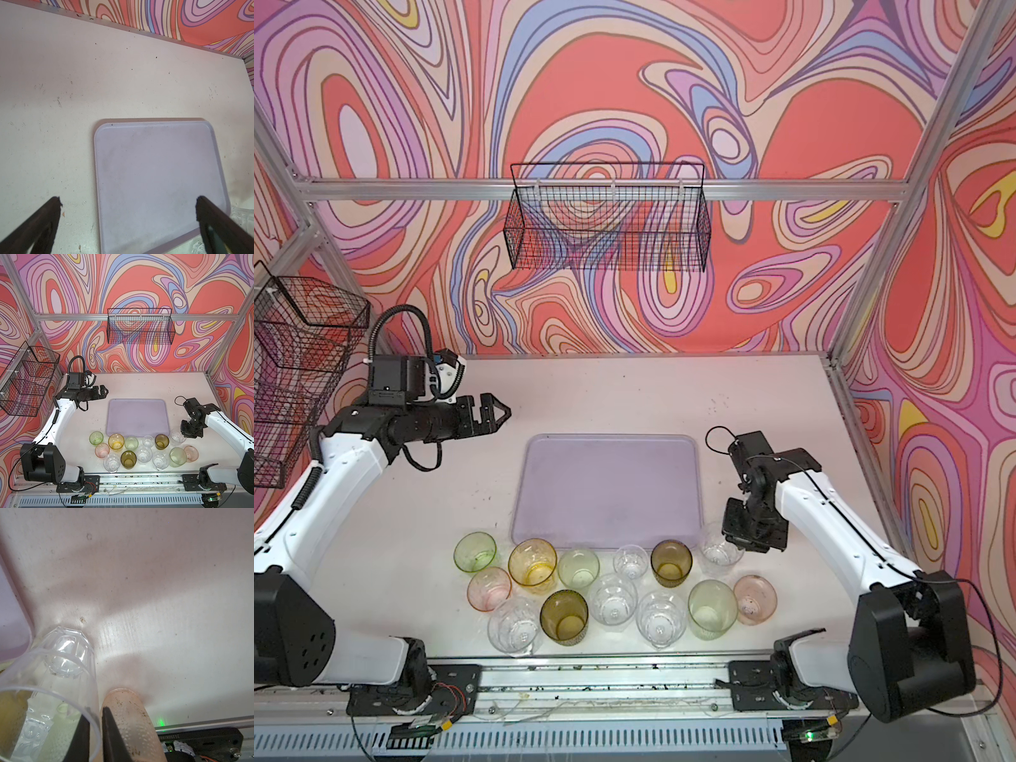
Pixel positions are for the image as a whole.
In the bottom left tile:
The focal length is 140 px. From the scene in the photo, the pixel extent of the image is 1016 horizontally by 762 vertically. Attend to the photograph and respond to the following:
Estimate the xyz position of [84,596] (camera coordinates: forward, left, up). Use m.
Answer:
(0.136, 0.043, 0.036)

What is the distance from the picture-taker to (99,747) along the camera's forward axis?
3.33 inches

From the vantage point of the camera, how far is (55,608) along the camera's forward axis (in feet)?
0.44

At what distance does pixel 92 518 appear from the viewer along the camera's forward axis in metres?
0.11

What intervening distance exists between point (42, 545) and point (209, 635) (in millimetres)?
186

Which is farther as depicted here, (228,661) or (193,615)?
(228,661)

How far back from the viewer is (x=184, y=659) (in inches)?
7.32

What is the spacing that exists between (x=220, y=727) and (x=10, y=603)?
322 mm

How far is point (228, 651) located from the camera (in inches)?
7.43

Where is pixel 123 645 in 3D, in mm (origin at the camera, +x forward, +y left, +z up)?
(166, 6, -11)

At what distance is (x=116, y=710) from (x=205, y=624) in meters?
0.13

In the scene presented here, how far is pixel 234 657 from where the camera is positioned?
194 millimetres

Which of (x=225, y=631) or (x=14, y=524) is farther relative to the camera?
(x=225, y=631)

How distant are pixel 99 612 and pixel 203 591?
0.10 meters

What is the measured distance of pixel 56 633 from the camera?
0.14 m

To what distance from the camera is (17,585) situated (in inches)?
4.65

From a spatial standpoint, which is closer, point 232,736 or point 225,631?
point 225,631
